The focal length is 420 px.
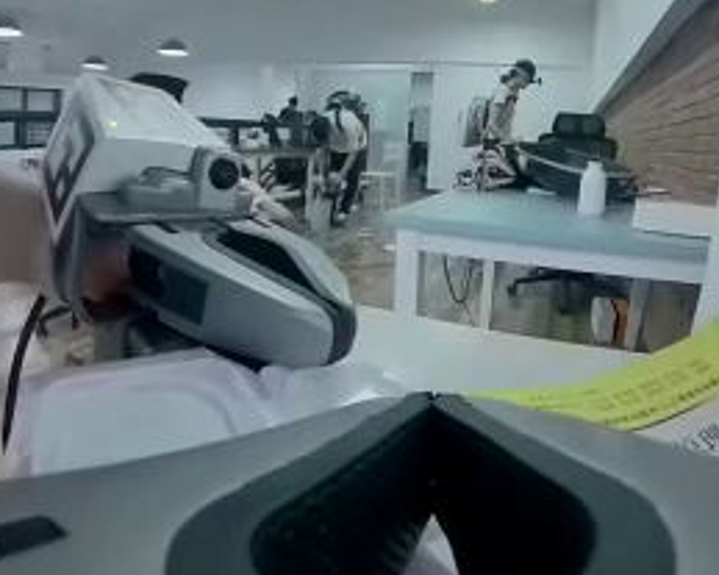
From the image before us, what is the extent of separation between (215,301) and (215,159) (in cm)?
9.0

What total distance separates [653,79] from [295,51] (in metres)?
3.737

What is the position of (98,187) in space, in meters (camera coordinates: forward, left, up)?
(0.182, 0.124, 0.042)

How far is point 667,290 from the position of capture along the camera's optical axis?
145.6 cm

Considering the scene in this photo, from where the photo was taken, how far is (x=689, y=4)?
0.857 m

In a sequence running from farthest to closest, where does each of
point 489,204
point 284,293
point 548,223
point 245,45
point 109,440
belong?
point 245,45, point 489,204, point 548,223, point 284,293, point 109,440

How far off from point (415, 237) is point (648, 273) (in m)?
0.476

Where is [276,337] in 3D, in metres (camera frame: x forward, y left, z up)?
(0.166, 0.032, -0.020)

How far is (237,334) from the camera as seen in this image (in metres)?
0.170

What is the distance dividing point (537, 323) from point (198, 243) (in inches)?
88.08

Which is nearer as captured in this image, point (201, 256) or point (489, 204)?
point (201, 256)

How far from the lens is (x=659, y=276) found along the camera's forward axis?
67.3 centimetres

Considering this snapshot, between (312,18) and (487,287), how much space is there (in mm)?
3739

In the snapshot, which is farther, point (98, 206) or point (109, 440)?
point (98, 206)

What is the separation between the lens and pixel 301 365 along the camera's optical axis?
16.7 centimetres

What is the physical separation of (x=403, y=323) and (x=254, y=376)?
213mm

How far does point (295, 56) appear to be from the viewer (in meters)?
4.204

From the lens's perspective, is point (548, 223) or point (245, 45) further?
point (245, 45)

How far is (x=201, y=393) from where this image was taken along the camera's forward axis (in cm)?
13.8

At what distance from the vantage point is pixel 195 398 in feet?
0.443

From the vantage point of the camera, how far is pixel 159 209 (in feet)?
0.632

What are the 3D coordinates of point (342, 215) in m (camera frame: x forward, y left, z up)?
(4.146, 0.175, 0.711)

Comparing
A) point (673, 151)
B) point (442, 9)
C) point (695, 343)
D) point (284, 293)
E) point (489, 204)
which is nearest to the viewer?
point (284, 293)
